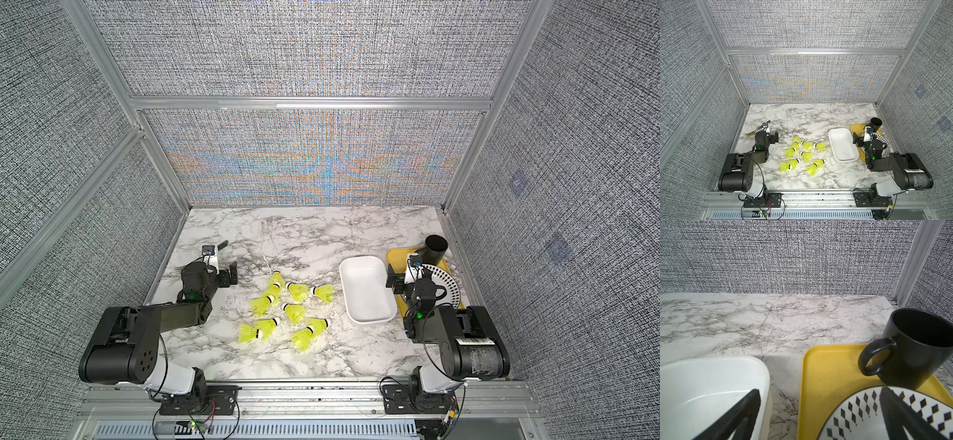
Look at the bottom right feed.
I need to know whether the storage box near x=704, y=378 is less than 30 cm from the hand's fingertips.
Yes
